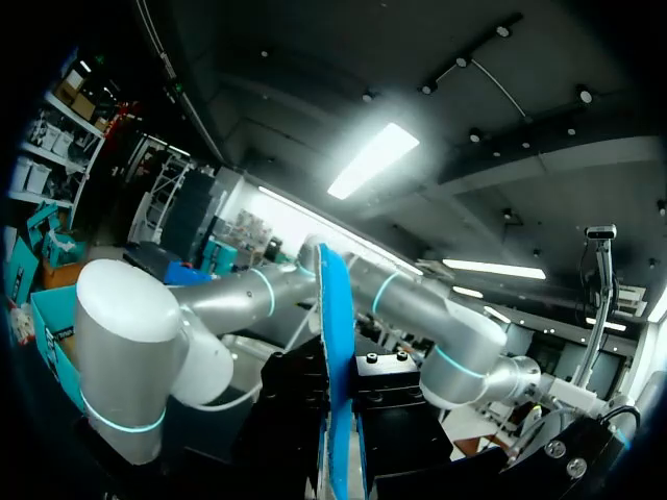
Query: Tell me the distance between the camera and the spot at [444, 81].
(a) 0.7 meters (b) 1.3 meters
Result: (b) 1.3 meters
Query: Tell me the distance between the camera and the spot at [409, 260].
(a) 8.9 meters (b) 30.5 meters (c) 16.5 meters (d) 4.8 meters
Result: (d) 4.8 meters
Query: Tell me the distance between the camera and the spot at [202, 160].
(a) 1.2 meters (b) 4.1 meters (c) 2.2 meters (d) 0.6 meters
Result: (b) 4.1 meters
Query: Tell me the distance between the camera and the spot at [429, 193].
(a) 1.4 meters (b) 2.7 meters
Result: (b) 2.7 meters
Query: Tell me the distance between the camera and the spot at [213, 140].
(a) 2.4 meters (b) 3.7 meters (c) 1.5 meters (d) 1.0 meters
Result: (b) 3.7 meters
Query: Tell me the distance between the camera and the spot at [463, 255].
(a) 6.3 meters (b) 4.2 meters
Result: (b) 4.2 meters
Query: The spot at [359, 167] closer than 6 meters to the lens?
(a) Yes (b) No
Result: (a) Yes
